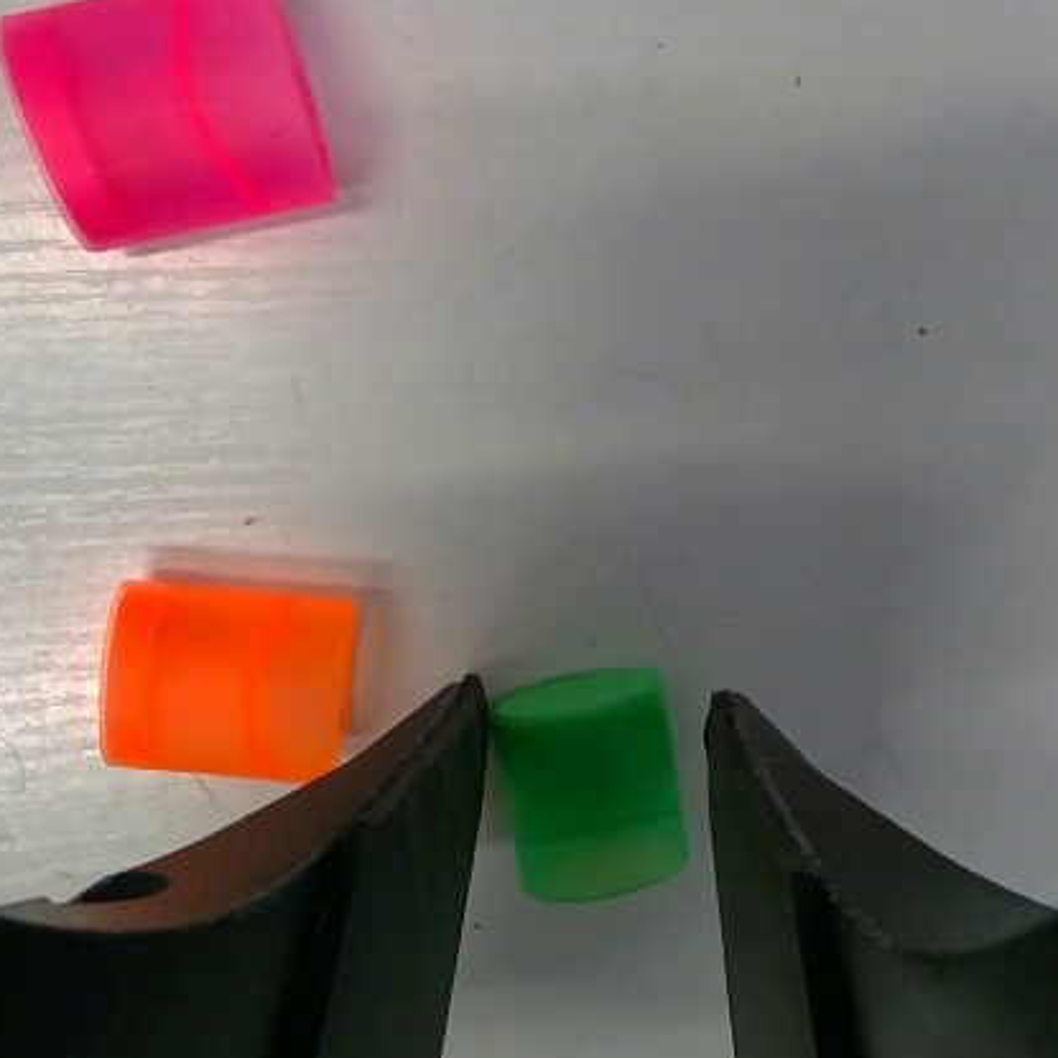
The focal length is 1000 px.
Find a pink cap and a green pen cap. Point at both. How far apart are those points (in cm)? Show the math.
Pink cap: pixel (166, 108), depth ≈ 11.2 cm
Green pen cap: pixel (587, 783), depth ≈ 14.8 cm
Gap across the image ≈ 9.5 cm
Depth gap = 14.8 - 11.2 = 3.6 cm
Straight-line distance = sqrt(gap across the image^2 + depth gap^2) = sqrt(9.5^2 + 3.6^2) = 10.2 cm
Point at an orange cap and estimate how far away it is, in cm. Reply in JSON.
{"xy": [230, 679], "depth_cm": 13.3}
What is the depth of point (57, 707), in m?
0.141
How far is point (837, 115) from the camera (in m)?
0.138
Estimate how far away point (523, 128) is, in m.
0.131
